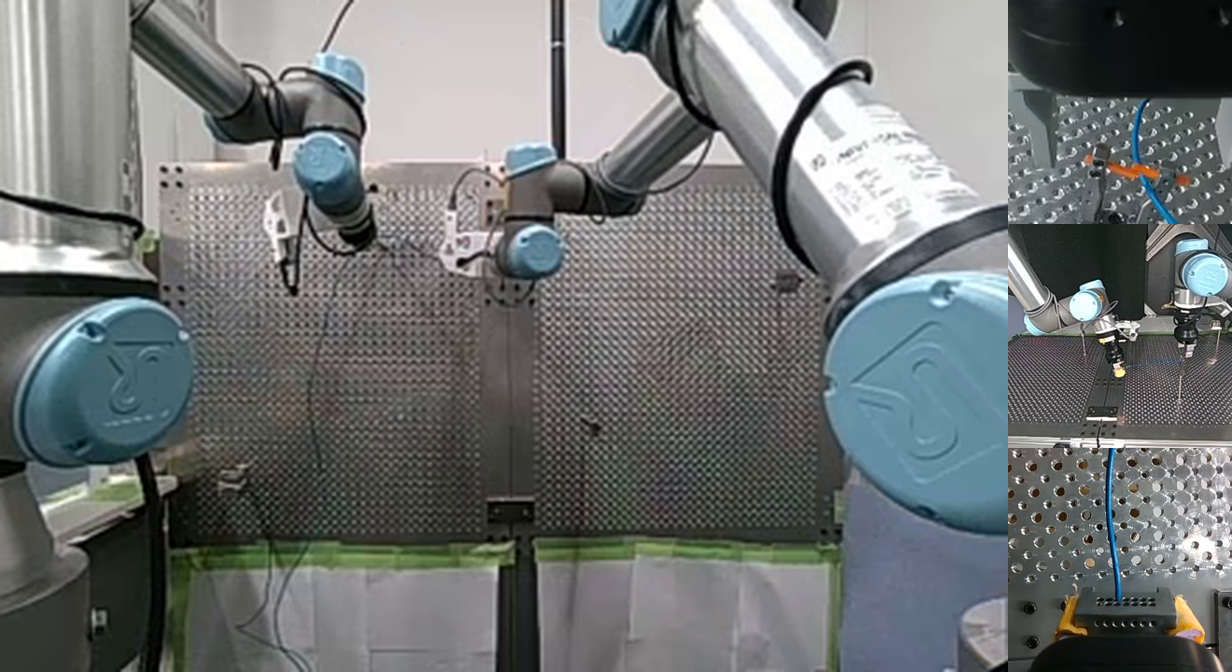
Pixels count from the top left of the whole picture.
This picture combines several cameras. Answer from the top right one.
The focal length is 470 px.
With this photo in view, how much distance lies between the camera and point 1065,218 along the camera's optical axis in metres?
0.337

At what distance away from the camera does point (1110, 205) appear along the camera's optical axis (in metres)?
0.353

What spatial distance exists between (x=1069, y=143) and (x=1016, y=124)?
0.047 meters

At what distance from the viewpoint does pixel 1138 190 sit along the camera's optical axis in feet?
1.191

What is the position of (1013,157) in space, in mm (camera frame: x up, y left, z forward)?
(-35, 82, 365)

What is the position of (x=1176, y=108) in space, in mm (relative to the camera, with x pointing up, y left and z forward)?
(3, -50, 423)

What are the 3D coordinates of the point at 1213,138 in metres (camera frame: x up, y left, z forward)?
(-0.023, -0.080, 0.406)

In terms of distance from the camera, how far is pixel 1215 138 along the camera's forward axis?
1.333ft

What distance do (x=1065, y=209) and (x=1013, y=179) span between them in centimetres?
4.5

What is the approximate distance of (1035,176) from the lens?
14.01 inches

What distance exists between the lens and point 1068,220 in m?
0.336

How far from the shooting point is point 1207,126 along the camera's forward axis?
1.364ft

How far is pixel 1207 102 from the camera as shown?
1.424 ft

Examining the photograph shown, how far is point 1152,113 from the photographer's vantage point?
1.367ft
